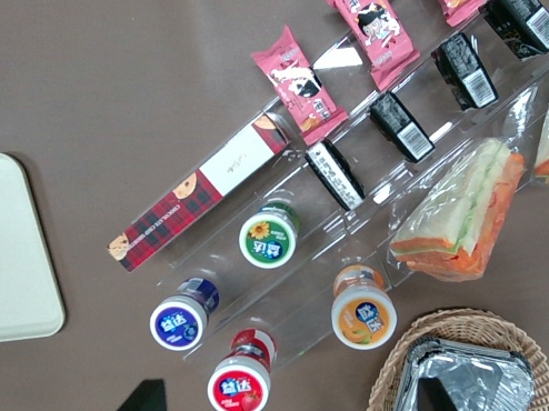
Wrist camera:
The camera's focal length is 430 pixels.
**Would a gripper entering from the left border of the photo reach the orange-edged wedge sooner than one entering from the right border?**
no

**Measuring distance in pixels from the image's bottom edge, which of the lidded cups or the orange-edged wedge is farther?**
the orange-edged wedge

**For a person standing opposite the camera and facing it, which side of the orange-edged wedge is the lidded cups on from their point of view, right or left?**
right

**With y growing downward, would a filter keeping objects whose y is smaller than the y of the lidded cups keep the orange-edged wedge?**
yes

